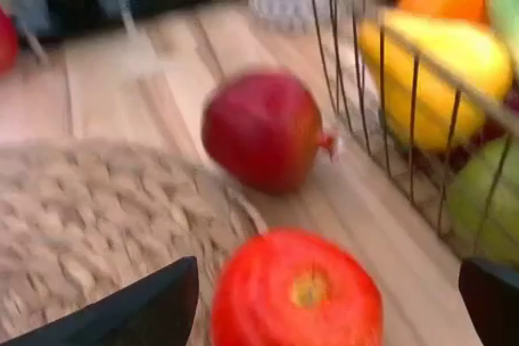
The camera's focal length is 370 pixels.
what's the side-to-side gap from the fingers to the green pear
Answer in mm.
94mm to the right

How far do I shift left or right to line up with the darker apple in mm?
33mm to the left

Tell me the distance from the viewpoint to the green pear. Answer in mm.
approximately 180mm

How far to go forward till I'm level with the darker apple in mm?
approximately 124mm

Vertically, in the gripper's view, how far is the darker apple from the jaws' center line in mm?
22mm up

